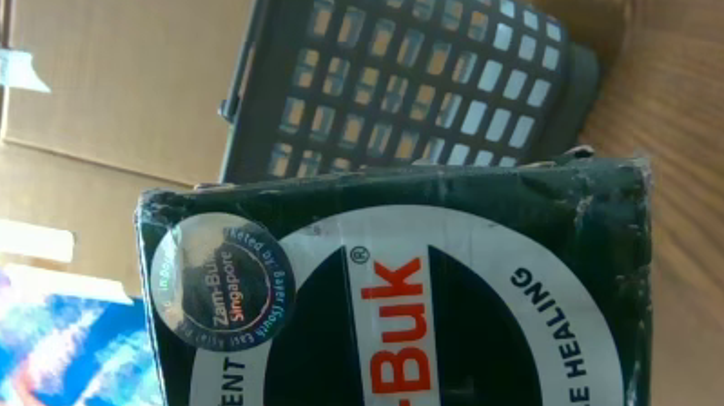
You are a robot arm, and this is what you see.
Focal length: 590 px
Range to pixel <49, 104>? Report lengths in inches.
36.7 in.

If I'm looking through this camera, how far away is pixel <195, 116>? Report lengths in inches.
37.3 in.

What's the distance to pixel <445, 347> from the camera position? Report lengths in inches.
2.6 in.

If I'm looking through this camera, how far away is pixel <271, 314>? Report lengths in inches.
2.7 in.

Would you say pixel <581, 405> is behind pixel <156, 9>, depth-wise, from the camera's view? True or false?
False.

depth of pixel <507, 209>
Report lengths in inches.
2.6 in.

What's the straight distance from pixel <445, 347> over to pixel <507, 209>? Report lengths in inches.
0.7 in.

